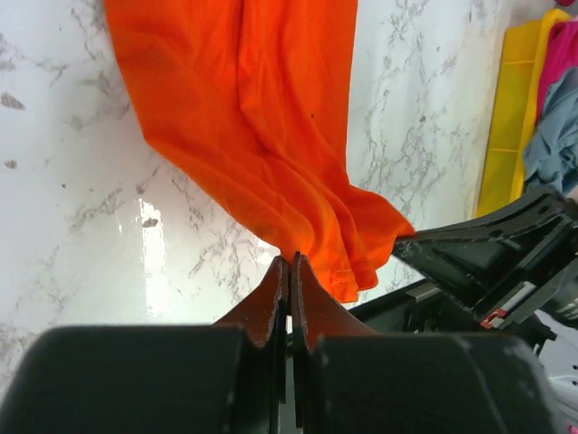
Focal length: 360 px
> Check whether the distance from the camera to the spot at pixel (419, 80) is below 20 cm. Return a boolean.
False
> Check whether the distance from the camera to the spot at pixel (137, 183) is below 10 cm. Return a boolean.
False
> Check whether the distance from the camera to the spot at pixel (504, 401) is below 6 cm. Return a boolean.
True
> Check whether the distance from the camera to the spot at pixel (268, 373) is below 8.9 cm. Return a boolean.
True
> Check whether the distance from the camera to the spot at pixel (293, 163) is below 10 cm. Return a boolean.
False
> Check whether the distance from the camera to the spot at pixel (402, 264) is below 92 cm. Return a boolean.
True
